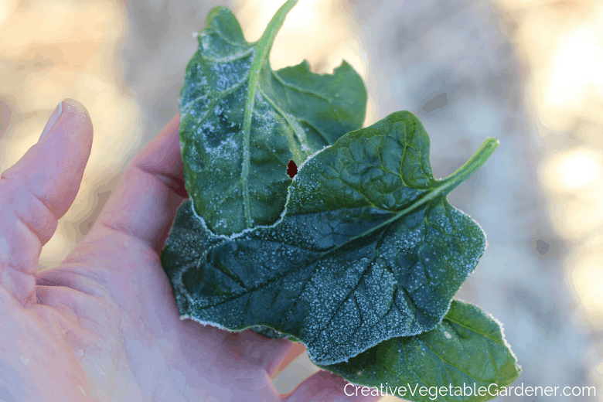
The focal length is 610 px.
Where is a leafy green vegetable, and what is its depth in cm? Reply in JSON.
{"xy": [340, 249], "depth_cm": 22.9}
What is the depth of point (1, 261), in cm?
20.4
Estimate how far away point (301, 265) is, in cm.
22.7
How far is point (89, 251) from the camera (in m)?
0.243
